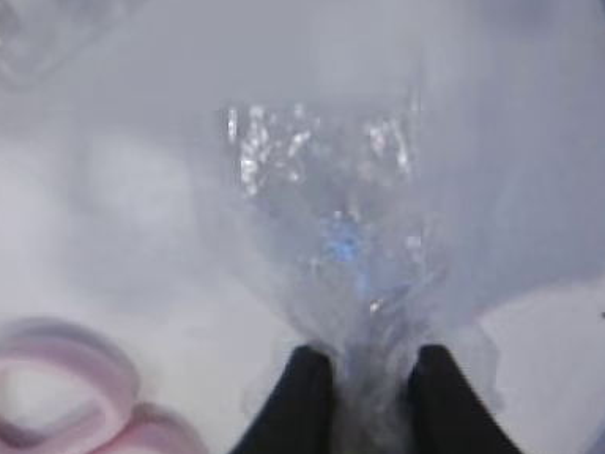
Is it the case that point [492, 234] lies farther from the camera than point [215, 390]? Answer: No.
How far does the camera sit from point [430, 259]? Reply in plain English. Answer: Looking through the camera, point [430, 259] is about 131 mm away.
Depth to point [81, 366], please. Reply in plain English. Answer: Along the camera's viewing axis, point [81, 366] is 148 mm out.
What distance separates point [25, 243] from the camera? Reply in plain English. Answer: The range from the camera to point [25, 243] is 141 mm.
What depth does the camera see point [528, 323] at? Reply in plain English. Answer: The camera depth at point [528, 323] is 134 mm.
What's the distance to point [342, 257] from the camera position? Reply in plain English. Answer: Measured from the camera, point [342, 257] is 133 mm away.
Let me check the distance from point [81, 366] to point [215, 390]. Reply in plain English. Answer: Taking depth into account, point [81, 366] and point [215, 390] are 25 mm apart.
